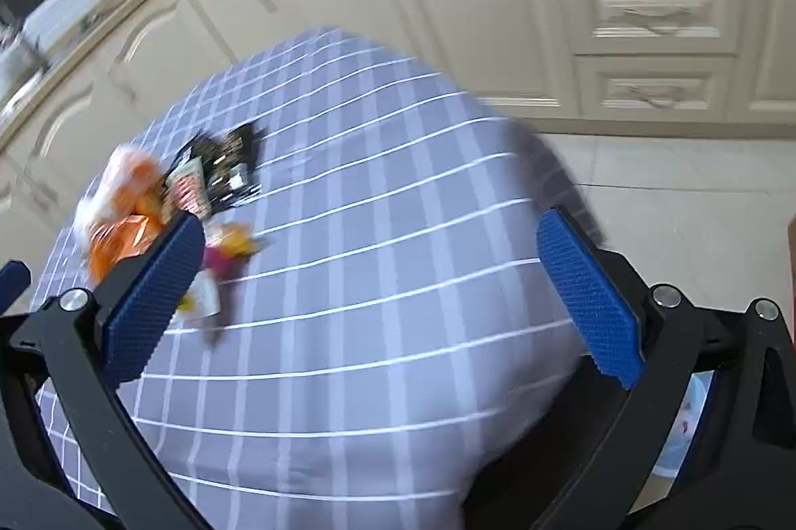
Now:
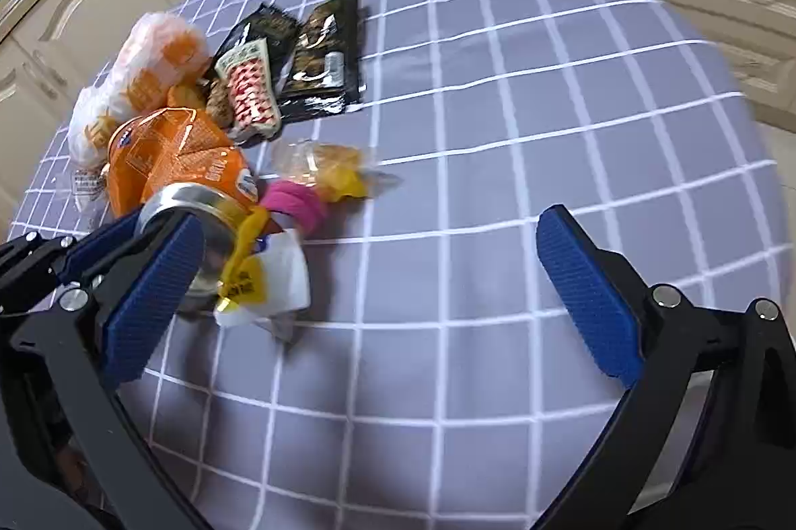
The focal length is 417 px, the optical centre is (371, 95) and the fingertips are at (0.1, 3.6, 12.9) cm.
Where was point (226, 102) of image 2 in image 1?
[175, 203]
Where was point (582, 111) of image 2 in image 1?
[380, 187]
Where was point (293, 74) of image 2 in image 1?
[216, 180]
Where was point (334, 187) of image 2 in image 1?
[232, 248]
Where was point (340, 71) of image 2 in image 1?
[244, 175]
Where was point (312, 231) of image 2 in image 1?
[225, 276]
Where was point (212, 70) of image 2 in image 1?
[165, 183]
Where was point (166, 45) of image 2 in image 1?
[134, 168]
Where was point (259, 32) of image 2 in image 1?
[197, 152]
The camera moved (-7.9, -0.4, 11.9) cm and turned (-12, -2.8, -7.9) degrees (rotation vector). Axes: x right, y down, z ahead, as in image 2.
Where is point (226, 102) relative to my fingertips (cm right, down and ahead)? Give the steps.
Match in image 1: (175, 203)
Lens distortion: too large to triangulate
Depth ≈ 24.6 cm
Right of the camera ≈ -8.9 cm
Down from the camera ≈ 0.4 cm
Offset = (right, down, depth) − fingertips = (-8.9, 0.4, 24.6) − (0.1, 3.6, 12.9) = (-9.0, -3.2, 11.7) cm
Between the fingers? no
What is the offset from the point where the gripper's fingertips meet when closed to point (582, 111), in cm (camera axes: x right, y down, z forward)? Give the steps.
Match in image 1: (380, 187)
Lens distortion: too large to triangulate
Depth ≈ 17.0 cm
Right of the camera ≈ 9.5 cm
Down from the camera ≈ 0.7 cm
Offset = (right, down, depth) − fingertips = (9.5, 0.7, 17.0) − (0.1, 3.6, 12.9) = (9.4, -2.9, 4.1) cm
Between the fingers? no
